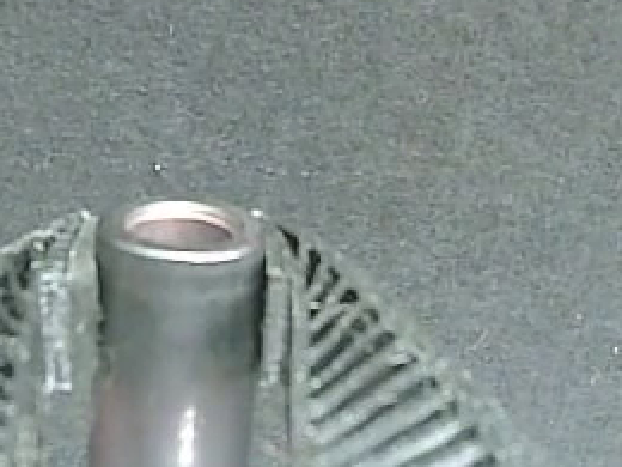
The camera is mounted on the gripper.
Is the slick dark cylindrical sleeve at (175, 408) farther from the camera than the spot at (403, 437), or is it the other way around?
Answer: The slick dark cylindrical sleeve at (175, 408), by depth.
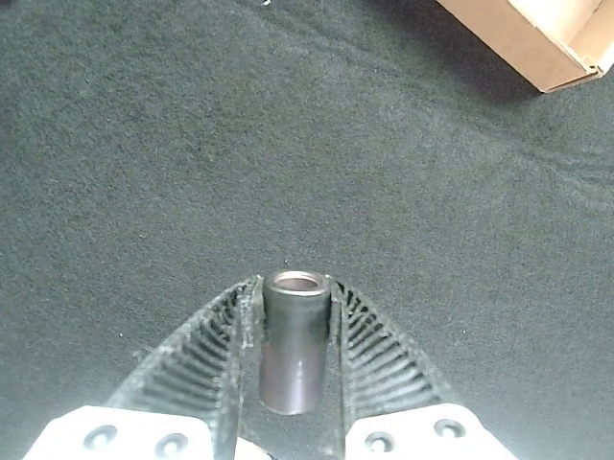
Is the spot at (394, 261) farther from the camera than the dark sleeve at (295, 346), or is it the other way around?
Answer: The spot at (394, 261), by depth.
